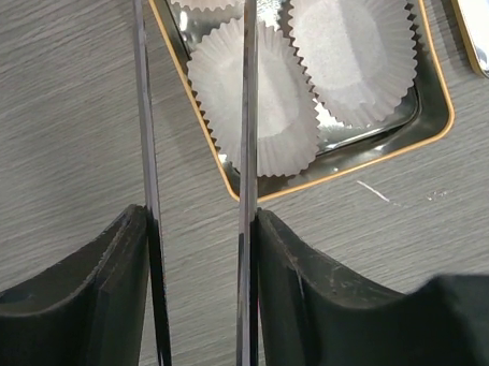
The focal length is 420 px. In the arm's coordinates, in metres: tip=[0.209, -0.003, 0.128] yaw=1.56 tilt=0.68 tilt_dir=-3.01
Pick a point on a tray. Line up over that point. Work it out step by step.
Tray: pixel (422, 118)
Spot straight below the gripper: (220, 162)
Error right in the image ≈ 0.108 m
Error up in the image ≈ 0.025 m
Image right, in the arm's axes = (cos(yaw), sin(yaw)) = (cos(1.56), sin(1.56)) = (0.011, 1.000)
Image up, in the arm's axes = (-sin(yaw), cos(yaw)) = (-1.000, 0.011)
Move = error right × image right + error up × image up = 0.108 × (0.011, 1.000) + 0.025 × (-1.000, 0.011) = (-0.024, 0.108) m
Target = tip + move = (0.209, -0.003) + (-0.024, 0.108) = (0.185, 0.105) m
Length of the move = √((-0.024)² + 0.108²) = 0.111 m
Lined up already (within 0.02 m)? 0.111 ≥ 0.02, so no
